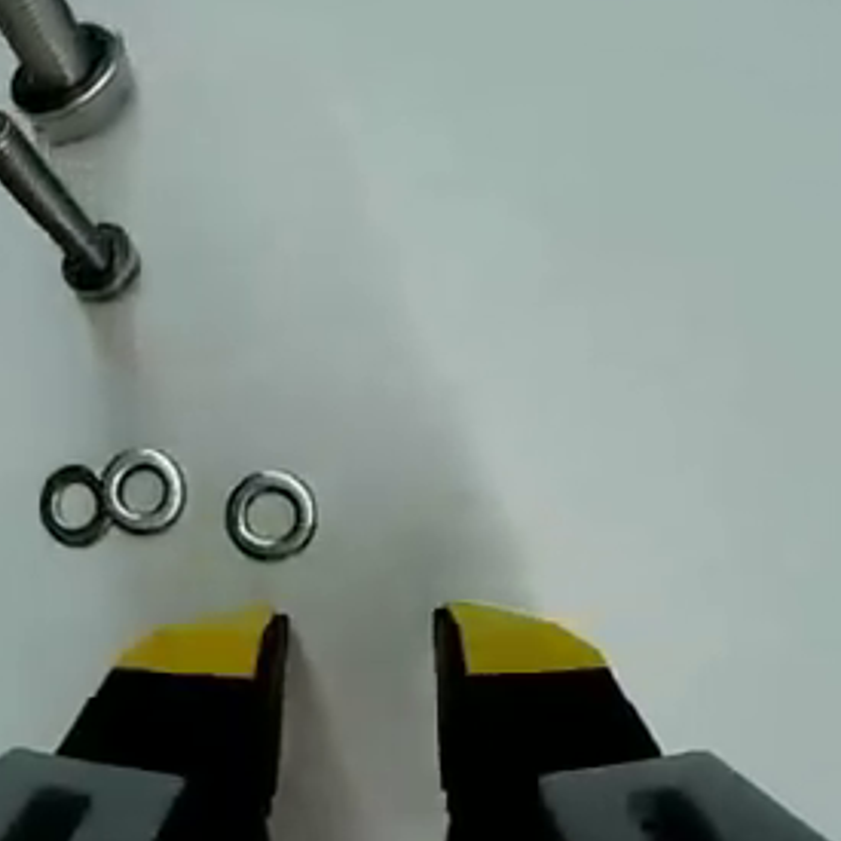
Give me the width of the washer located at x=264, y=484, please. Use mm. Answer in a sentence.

Width-wise, the washer located at x=264, y=484 comes in at 19 millimeters.

